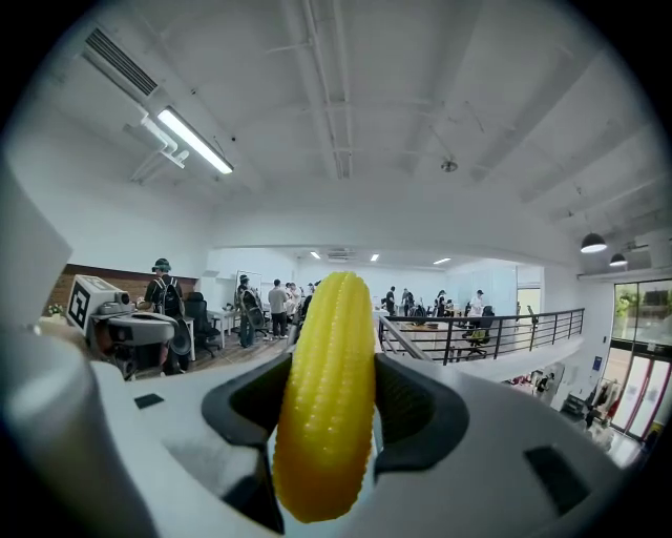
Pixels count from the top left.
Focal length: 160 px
**What is the depth value of the point at [323, 224] in cm?**
259 centimetres

**what depth is the point at [227, 229] at
(Unit: cm)**
280 centimetres

**What's the distance from my viewpoint to the point at [452, 158] in cm?**
138 centimetres

**the depth at the point at [407, 145] in cm?**
191 centimetres

**Which has the larger depth value, the point at [484, 274] or the point at [415, 201]?**
the point at [484, 274]

**What is the direct line distance between the point at [415, 201] and the point at [227, 229] in cm?**
364 centimetres

